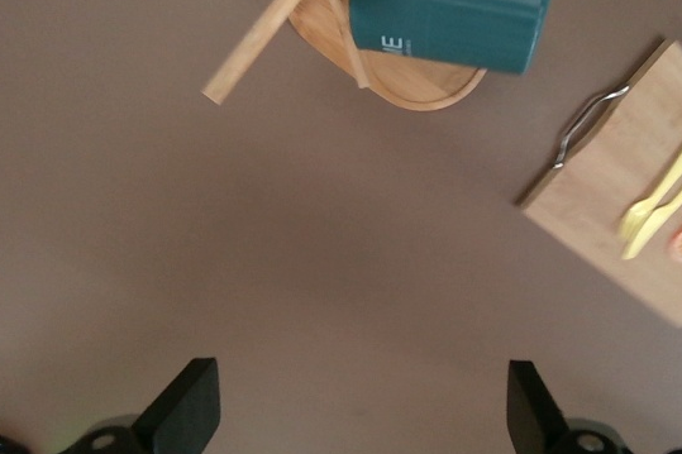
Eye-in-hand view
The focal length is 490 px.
For the fingers to point straight at the cup at 453,1, how much horizontal and vertical travel is needed? -> Adjust 3.9 cm to the right and 15.2 cm up.
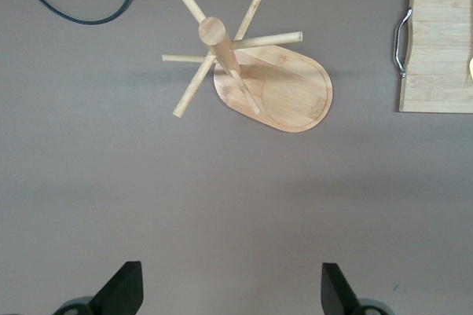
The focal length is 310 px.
For the fingers to point straight at the rack at 273,89, how much horizontal and vertical travel is needed? -> Adjust 5.1 cm to the right and 16.5 cm up.
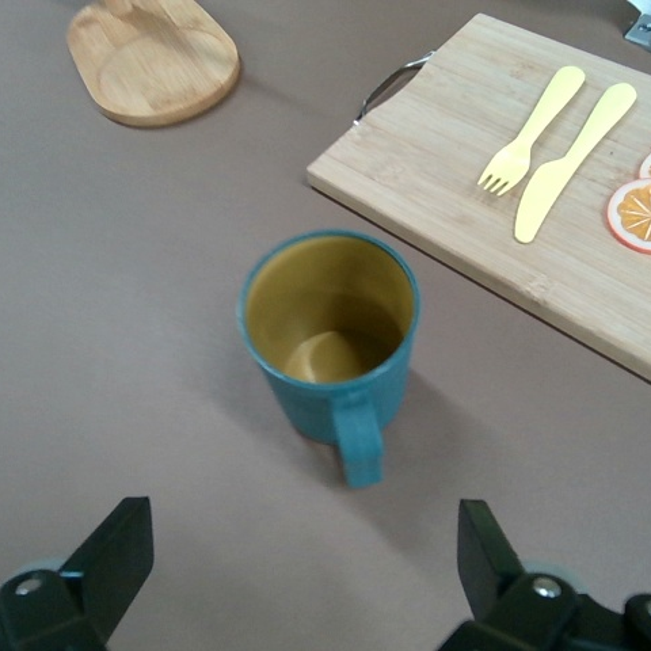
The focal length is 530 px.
For the fingers to point straight at the cup at 330,326, how much horizontal and vertical travel is needed? -> Adjust 0.5 cm to the right and 5.1 cm up.
